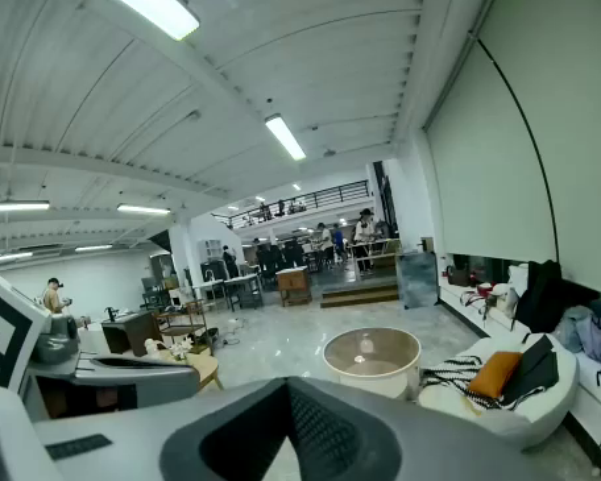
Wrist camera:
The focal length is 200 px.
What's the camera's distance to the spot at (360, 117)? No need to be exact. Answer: 2.8 m
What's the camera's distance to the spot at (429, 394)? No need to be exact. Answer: 0.8 m
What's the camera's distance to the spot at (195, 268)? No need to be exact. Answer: 4.8 m
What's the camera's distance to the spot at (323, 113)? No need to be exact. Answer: 2.6 m
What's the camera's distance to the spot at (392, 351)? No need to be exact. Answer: 1.2 m
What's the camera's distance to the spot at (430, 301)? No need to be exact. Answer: 2.5 m
